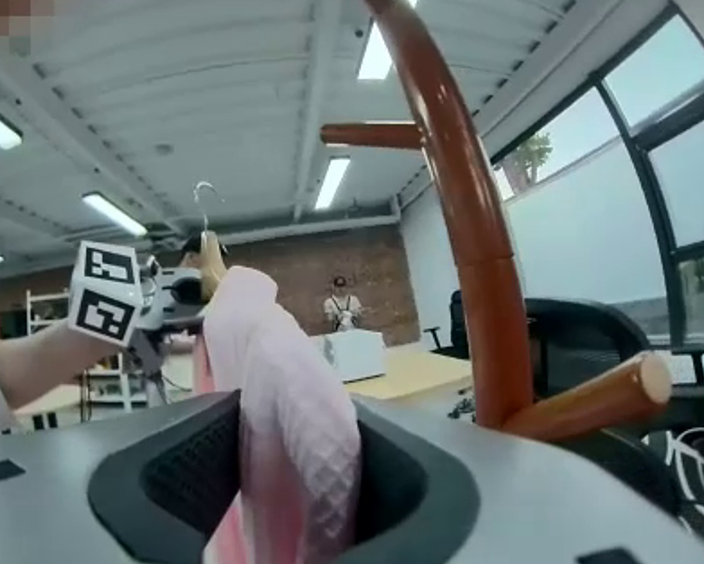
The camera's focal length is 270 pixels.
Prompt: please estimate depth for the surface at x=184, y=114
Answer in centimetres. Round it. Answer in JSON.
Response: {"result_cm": 172}

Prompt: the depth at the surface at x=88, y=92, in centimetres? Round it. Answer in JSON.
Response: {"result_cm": 110}

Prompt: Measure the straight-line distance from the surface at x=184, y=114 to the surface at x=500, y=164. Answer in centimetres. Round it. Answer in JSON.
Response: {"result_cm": 357}

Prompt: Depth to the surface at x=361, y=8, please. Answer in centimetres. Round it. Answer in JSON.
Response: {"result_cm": 128}

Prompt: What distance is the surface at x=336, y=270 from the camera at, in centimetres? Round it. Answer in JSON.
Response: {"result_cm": 507}

